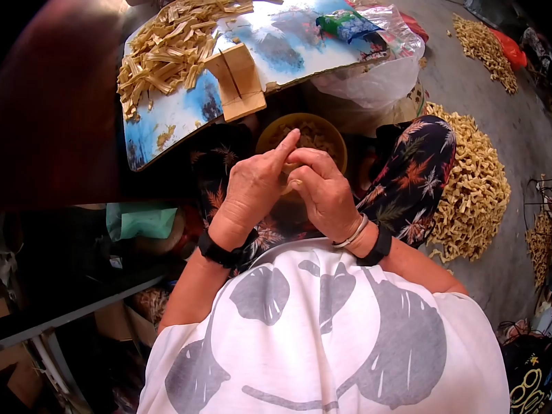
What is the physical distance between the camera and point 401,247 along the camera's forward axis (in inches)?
10.56

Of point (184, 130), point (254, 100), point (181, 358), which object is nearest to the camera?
point (181, 358)

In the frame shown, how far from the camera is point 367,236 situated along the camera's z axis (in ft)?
0.907

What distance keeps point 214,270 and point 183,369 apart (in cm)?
13.9

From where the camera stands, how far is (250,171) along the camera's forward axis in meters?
0.270

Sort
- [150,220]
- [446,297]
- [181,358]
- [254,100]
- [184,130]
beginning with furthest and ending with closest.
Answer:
[150,220] > [184,130] > [254,100] > [446,297] > [181,358]

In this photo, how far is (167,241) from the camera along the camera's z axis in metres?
0.771

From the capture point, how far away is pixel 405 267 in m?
0.255

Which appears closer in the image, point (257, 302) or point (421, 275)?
point (257, 302)

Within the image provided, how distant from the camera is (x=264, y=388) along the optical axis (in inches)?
4.46

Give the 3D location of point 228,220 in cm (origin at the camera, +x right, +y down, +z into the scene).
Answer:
(-6.2, 1.7, 27.2)

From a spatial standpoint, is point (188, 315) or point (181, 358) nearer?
point (181, 358)

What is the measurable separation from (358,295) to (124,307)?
0.759 meters

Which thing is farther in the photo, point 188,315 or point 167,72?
point 167,72

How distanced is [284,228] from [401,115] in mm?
514

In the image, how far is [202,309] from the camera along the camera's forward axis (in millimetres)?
259

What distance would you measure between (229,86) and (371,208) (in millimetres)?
354

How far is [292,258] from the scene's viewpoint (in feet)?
0.906

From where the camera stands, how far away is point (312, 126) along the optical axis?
1.903 feet

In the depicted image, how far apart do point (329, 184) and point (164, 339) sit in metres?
0.291

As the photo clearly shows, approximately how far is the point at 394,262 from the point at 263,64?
396 millimetres

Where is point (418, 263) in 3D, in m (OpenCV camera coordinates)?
(0.209, 0.079, 0.254)

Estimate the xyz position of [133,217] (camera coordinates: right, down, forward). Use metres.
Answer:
(-0.451, 0.025, 0.564)
